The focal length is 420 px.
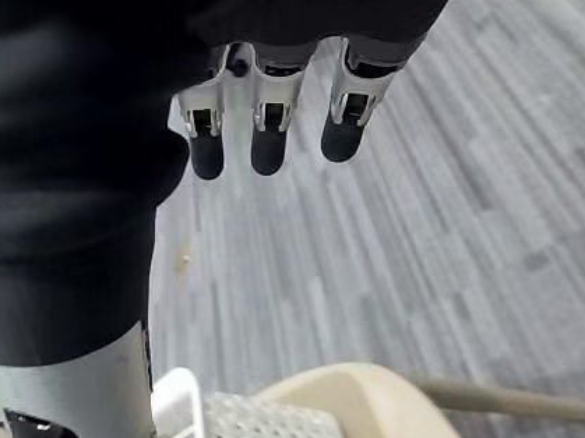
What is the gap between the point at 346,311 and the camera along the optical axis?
3.052 feet

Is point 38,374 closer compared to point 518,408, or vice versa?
point 38,374

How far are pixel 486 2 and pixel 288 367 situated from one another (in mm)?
860

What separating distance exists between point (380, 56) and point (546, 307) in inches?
26.12

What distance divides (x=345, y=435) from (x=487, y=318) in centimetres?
47.5

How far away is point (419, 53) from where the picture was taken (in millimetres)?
1018

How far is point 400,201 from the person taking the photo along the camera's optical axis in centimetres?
92.6

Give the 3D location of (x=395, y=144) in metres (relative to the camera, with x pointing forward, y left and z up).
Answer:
(0.983, -0.215, 0.157)

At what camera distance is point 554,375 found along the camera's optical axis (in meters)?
0.62

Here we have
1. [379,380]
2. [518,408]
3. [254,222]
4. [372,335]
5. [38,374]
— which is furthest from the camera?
[254,222]

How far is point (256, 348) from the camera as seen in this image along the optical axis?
112.7cm

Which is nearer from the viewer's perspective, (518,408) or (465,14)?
(518,408)

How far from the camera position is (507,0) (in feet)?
2.93

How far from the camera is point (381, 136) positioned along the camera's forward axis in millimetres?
1025

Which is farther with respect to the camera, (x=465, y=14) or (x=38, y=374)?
(x=465, y=14)

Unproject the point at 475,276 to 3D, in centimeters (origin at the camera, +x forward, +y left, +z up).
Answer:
(75.3, -29.9, -10.0)

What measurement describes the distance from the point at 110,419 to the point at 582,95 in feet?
2.76

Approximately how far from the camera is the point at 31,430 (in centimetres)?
5.3

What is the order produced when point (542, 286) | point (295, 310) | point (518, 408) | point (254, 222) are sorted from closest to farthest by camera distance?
point (518, 408) < point (542, 286) < point (295, 310) < point (254, 222)

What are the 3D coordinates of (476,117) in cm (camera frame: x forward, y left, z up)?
(85.9, -32.7, 17.9)

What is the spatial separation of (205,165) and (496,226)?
0.69m

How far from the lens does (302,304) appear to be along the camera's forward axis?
104.2cm

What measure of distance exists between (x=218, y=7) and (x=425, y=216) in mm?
853
